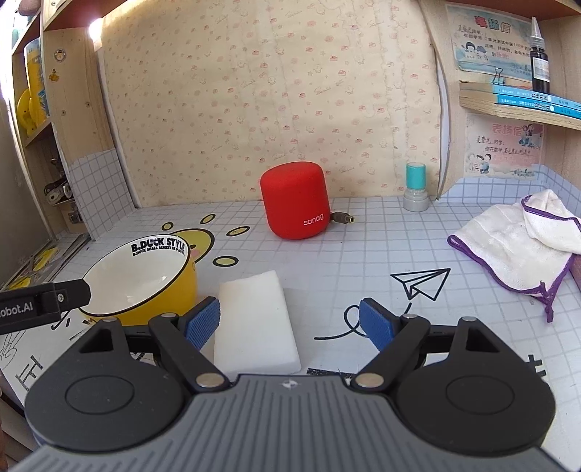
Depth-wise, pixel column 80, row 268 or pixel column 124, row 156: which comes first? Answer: pixel column 80, row 268
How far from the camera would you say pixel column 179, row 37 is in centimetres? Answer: about 32.6 cm
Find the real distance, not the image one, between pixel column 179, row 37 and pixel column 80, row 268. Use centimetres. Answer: about 41.5 cm
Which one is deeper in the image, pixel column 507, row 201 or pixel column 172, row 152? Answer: pixel column 172, row 152
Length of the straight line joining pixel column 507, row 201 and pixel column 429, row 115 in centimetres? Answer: about 18.1 cm
